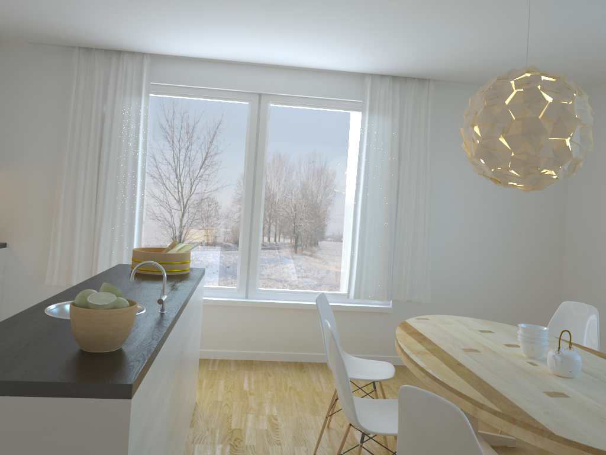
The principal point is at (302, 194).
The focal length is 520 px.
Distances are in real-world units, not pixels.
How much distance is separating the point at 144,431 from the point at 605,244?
14.1 ft

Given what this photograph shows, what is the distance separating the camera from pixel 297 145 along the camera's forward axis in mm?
4970

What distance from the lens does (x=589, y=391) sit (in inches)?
88.8

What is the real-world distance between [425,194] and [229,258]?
6.33 ft

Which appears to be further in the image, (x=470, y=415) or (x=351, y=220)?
(x=351, y=220)

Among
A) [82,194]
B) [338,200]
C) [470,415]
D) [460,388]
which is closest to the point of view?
[460,388]

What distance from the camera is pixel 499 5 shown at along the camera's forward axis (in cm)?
310

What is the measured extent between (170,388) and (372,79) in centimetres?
354

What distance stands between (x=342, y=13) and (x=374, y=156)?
1723 mm

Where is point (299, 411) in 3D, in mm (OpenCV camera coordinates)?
(-27, 1522, 3677)

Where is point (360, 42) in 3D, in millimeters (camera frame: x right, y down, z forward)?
(432, -1150, 3966)

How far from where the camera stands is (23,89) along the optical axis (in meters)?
4.62

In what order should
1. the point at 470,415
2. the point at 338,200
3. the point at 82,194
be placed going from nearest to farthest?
the point at 470,415 → the point at 82,194 → the point at 338,200

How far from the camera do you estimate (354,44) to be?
4018mm

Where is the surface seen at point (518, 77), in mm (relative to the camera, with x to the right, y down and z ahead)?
(1066, -575, 2589)

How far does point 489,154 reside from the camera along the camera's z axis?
256 centimetres

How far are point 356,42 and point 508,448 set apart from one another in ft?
9.74

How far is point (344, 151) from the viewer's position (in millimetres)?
5015

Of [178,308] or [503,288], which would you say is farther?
[503,288]

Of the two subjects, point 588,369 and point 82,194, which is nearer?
point 588,369

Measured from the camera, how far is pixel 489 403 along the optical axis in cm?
203

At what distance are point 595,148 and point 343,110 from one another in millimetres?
2322

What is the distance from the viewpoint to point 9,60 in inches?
182
